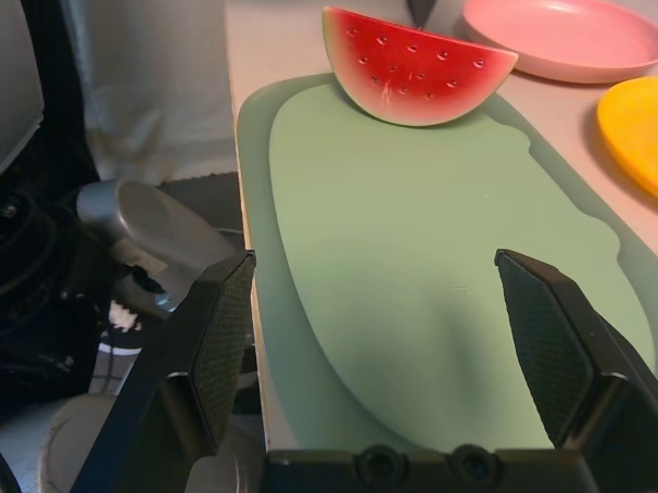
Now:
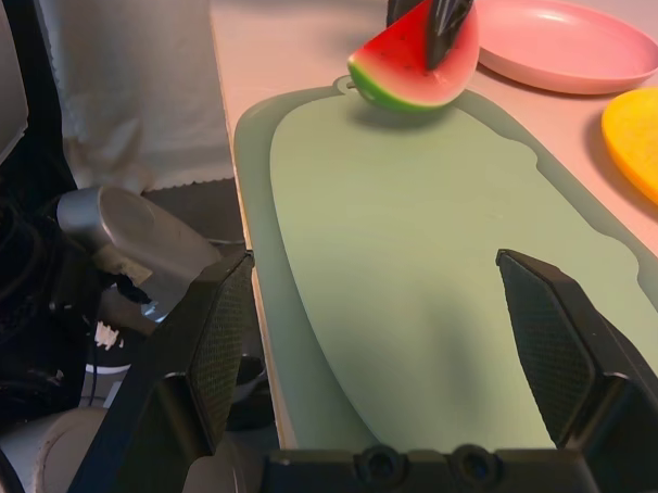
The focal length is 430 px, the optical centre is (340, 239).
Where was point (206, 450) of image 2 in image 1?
on the gripper
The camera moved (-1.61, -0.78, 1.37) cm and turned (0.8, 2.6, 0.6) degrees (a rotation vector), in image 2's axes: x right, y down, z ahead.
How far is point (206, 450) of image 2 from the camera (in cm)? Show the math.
In image 1: it moves with the camera, so can't triangulate
Depth by eye ≈ 8.8 cm
